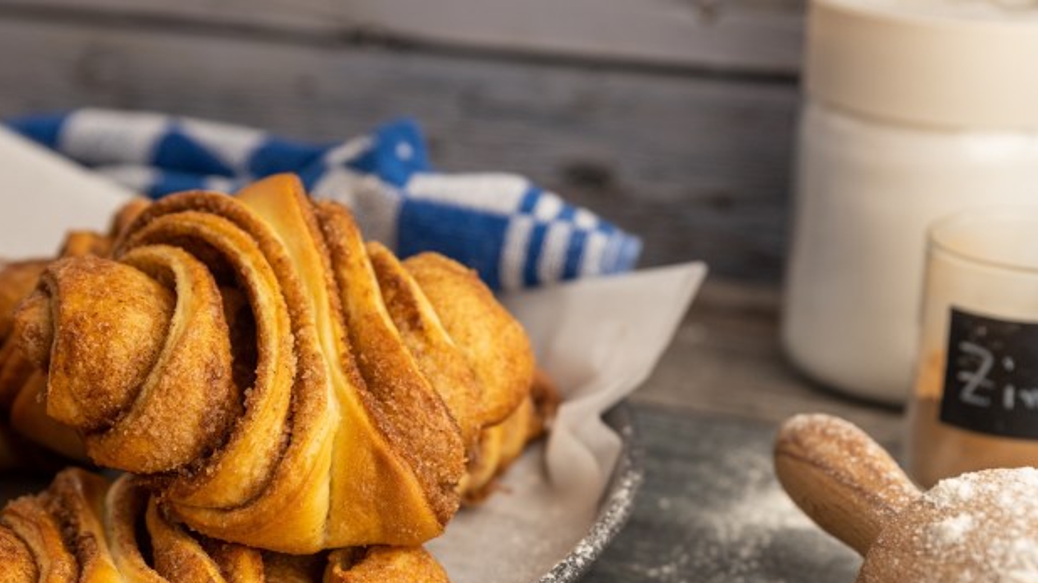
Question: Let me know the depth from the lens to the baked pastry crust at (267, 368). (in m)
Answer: 0.500 m

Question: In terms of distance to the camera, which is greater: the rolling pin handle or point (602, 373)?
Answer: Point (602, 373)

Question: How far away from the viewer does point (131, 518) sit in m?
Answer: 0.527 m

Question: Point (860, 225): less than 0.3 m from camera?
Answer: No

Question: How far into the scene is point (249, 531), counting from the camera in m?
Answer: 0.505 m

